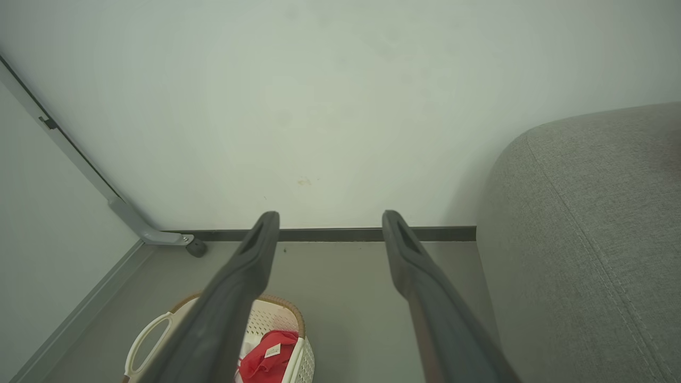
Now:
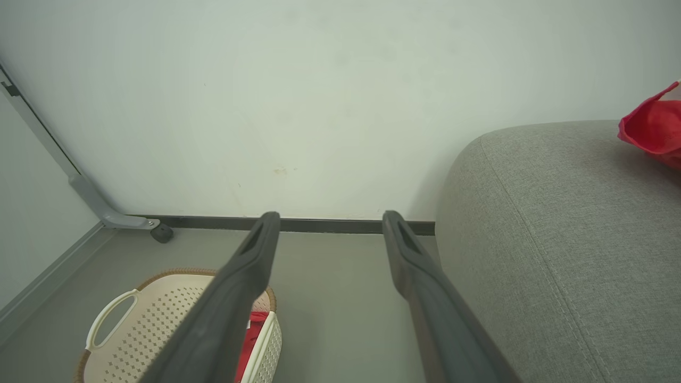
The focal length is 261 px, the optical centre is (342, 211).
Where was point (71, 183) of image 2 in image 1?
[110, 205]
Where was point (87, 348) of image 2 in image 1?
[126, 373]
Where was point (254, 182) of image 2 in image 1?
[278, 195]
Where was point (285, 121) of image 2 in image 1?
[304, 131]
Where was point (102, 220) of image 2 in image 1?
[141, 238]
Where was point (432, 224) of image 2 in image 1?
[472, 229]
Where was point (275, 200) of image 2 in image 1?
[302, 211]
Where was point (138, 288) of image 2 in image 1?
[172, 310]
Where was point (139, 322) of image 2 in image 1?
hidden
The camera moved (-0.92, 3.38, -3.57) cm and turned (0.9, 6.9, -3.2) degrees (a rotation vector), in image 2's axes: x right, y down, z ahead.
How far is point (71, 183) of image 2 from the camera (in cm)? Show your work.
Match in image 1: (110, 205)
Lens distortion: too large to triangulate
Depth by eye ~ 71.8 cm
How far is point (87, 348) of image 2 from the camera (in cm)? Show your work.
Match in image 1: (126, 373)
Lens distortion: too large to triangulate
Depth by eye ~ 41.0 cm
